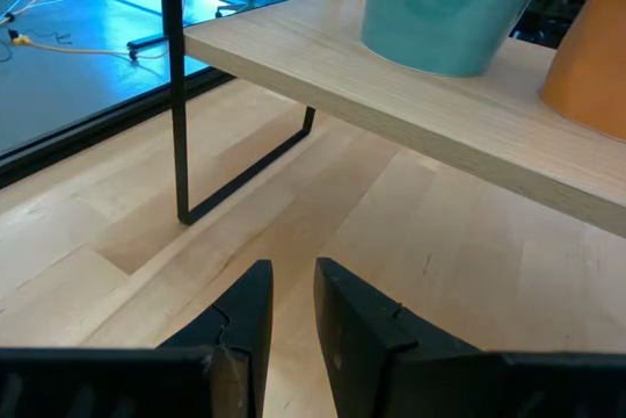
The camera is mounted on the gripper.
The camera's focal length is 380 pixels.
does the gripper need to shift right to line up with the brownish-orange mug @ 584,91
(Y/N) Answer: Y
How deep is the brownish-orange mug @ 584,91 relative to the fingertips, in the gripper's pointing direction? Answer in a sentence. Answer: Along the gripper's pointing direction, the brownish-orange mug @ 584,91 lies ahead of the fingertips by 8 cm.
